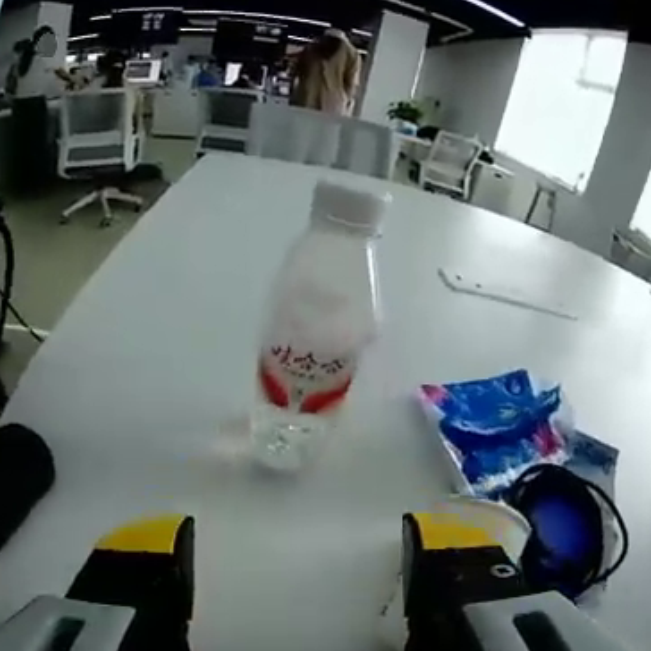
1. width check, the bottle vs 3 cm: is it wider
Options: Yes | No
Yes
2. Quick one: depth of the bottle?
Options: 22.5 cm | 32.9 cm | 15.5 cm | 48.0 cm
15.5 cm
